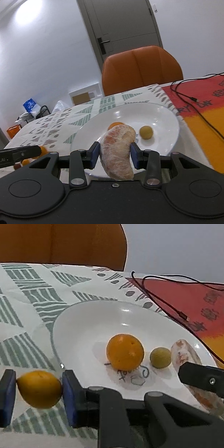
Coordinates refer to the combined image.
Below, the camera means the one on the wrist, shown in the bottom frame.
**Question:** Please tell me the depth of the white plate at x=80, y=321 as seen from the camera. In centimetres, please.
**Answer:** 32.1 cm

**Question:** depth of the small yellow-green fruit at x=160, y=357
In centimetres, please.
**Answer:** 32.2 cm

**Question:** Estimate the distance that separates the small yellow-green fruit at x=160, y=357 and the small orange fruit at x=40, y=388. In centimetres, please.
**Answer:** 21.3 cm

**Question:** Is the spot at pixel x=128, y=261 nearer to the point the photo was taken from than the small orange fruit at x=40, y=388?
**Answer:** No

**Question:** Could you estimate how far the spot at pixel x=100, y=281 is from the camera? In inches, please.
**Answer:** 19.8 in

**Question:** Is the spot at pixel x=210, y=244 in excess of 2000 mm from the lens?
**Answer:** No

